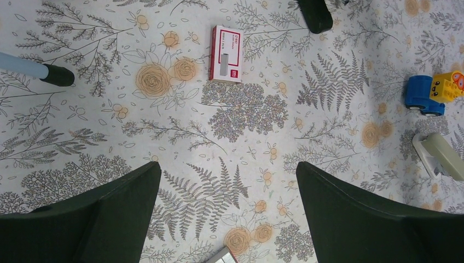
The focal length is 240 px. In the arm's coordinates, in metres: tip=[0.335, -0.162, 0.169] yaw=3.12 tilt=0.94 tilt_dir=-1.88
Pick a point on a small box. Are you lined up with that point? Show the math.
Small box: at (227, 38)
Where the gripper would land if it went straight down: (185, 149)
Gap right in the image ≈ 0.049 m
Gap up in the image ≈ 0.140 m
Image right, in the arm's axes = (cos(yaw), sin(yaw)) = (cos(3.12), sin(3.12)) = (-1.000, 0.022)
Image up, in the arm's axes = (-sin(yaw), cos(yaw)) = (-0.022, -1.000)
Move = gap right × image right + gap up × image up = 0.049 × (-1.000, 0.022) + 0.140 × (-0.022, -1.000) = (-0.052, -0.139) m
New position = tip + move = (0.335, -0.162) + (-0.052, -0.139) = (0.283, -0.301) m
Length of the move = √((-0.052)² + (-0.139)²) = 0.148 m
Lined up (within 0.02 m)? 0.148 ≥ 0.02, so no
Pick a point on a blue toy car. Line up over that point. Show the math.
Blue toy car: at (418, 101)
Where the gripper would land if it went straight down: (185, 149)
Gap right in the image ≈ 0.407 m
Gap up in the image ≈ 0.081 m
Image right, in the arm's axes = (cos(yaw), sin(yaw)) = (cos(3.12), sin(3.12)) = (-1.000, 0.022)
Image up, in the arm's axes = (-sin(yaw), cos(yaw)) = (-0.022, -1.000)
Move = gap right × image right + gap up × image up = 0.407 × (-1.000, 0.022) + 0.081 × (-0.022, -1.000) = (-0.409, -0.072) m
New position = tip + move = (0.335, -0.162) + (-0.409, -0.072) = (-0.074, -0.234) m
Length of the move = √((-0.409)² + (-0.072)²) = 0.415 m
Lined up before moving (within 0.02 m)? 0.415 ≥ 0.02, so no
